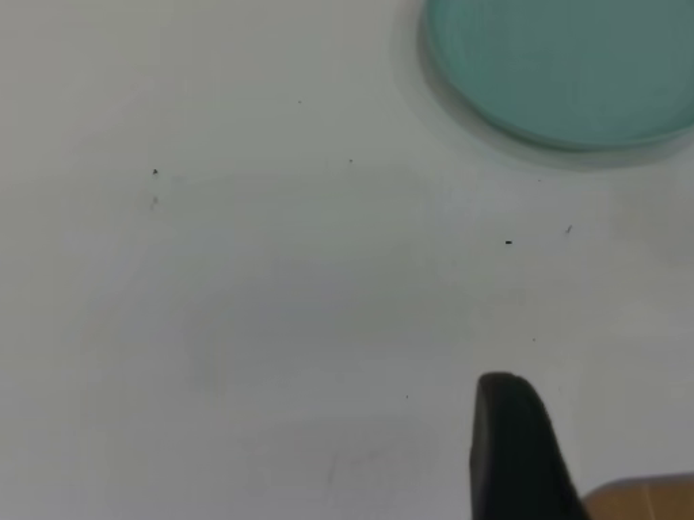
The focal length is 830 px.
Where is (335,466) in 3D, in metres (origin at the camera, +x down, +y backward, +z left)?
(0.102, -0.413, 0.006)

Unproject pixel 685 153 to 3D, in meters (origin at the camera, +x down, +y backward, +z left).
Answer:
(-0.062, -0.486, -0.195)

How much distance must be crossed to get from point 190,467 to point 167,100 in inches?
8.87

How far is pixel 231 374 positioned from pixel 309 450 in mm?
57

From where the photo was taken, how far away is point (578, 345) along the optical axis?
1.438 ft

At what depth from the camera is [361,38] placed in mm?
527

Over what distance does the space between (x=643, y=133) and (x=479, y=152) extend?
0.314 feet

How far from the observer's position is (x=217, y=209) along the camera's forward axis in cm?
47.6

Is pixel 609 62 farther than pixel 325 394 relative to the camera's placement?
Yes

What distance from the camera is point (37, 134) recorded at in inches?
19.66

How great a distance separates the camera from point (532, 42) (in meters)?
0.52

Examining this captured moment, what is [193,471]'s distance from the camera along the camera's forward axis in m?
0.41

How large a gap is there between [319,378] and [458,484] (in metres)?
0.34

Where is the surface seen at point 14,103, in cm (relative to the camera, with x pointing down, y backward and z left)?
(-9.7, -50.9, 20.5)

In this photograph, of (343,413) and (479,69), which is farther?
(479,69)

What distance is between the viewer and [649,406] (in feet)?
1.39

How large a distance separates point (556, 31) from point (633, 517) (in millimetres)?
293

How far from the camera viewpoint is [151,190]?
48.2cm

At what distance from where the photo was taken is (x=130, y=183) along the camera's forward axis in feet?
1.59

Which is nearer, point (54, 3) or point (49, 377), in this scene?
point (49, 377)

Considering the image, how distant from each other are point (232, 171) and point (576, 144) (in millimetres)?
200
